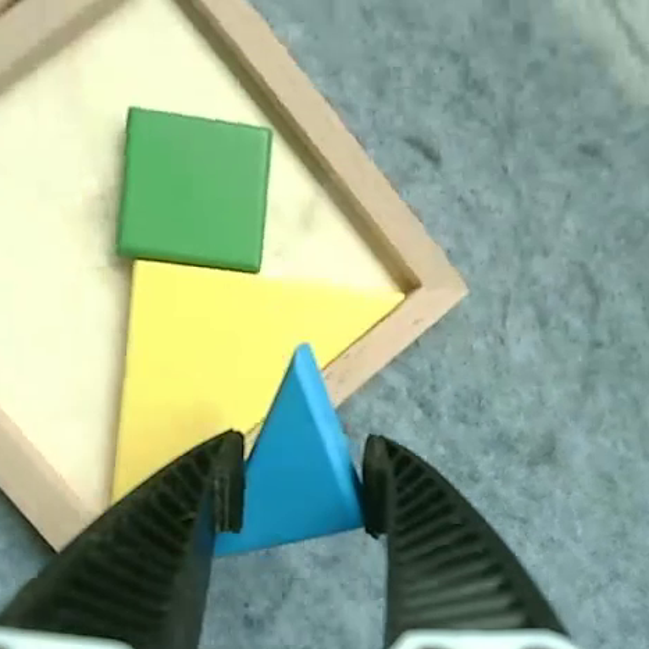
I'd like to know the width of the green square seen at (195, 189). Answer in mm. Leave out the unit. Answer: 35
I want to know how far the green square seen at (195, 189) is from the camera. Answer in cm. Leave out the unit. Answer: 15.2
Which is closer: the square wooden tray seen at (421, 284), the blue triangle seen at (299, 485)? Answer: blue triangle
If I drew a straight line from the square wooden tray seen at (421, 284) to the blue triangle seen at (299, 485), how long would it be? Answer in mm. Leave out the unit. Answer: 69
